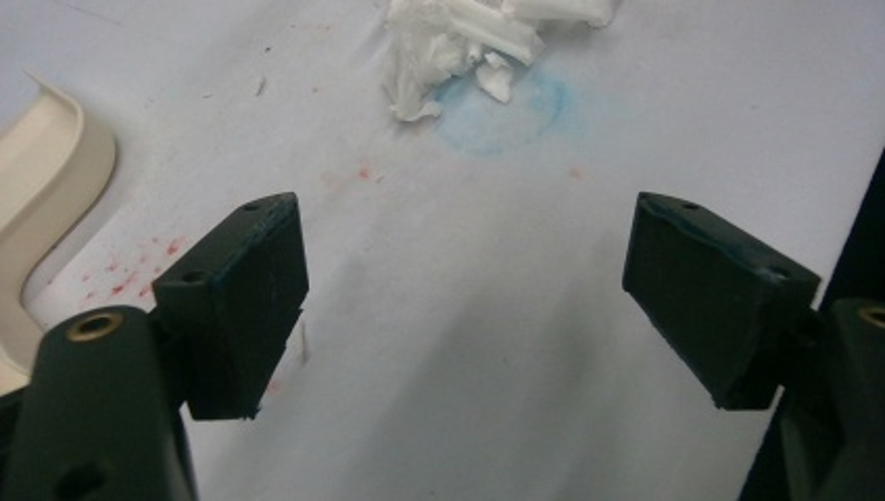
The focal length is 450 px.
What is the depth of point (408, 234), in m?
0.143
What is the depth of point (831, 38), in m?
0.135
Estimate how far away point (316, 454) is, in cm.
12.0
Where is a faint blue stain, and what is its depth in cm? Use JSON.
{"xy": [487, 128], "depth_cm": 15.4}
